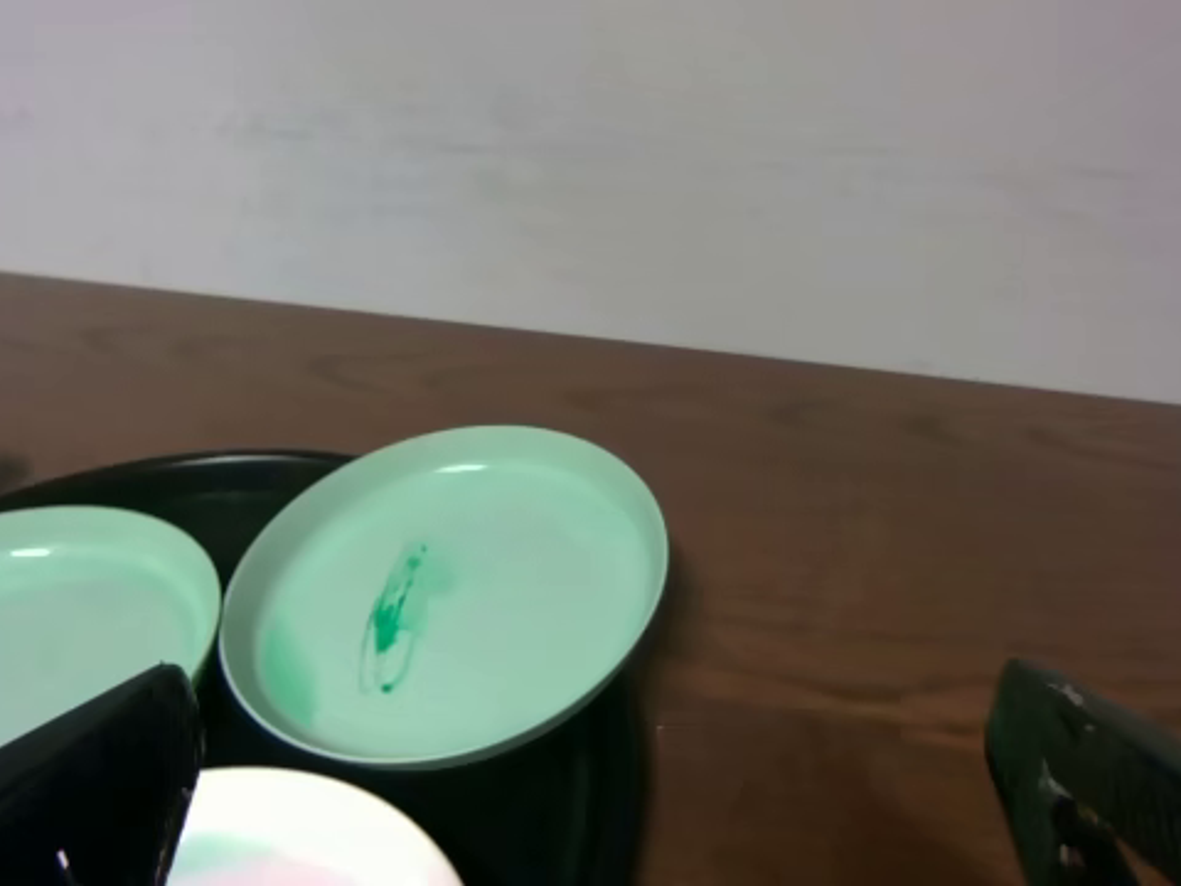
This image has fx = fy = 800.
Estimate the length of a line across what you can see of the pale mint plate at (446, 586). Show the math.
Real span ≈ 18.2 cm
Opposite edges: (227, 671), (663, 525)
Apparent span = √((663 − 227)² + (671 − 525)²) = 460 px
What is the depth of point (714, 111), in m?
0.520
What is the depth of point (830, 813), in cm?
27.2
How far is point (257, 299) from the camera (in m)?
0.677
